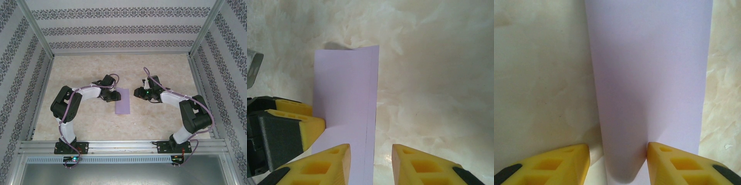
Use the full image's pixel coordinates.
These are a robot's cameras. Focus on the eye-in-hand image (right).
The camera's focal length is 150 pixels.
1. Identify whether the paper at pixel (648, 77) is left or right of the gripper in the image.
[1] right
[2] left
1
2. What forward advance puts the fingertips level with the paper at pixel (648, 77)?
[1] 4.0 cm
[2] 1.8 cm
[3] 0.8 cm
2
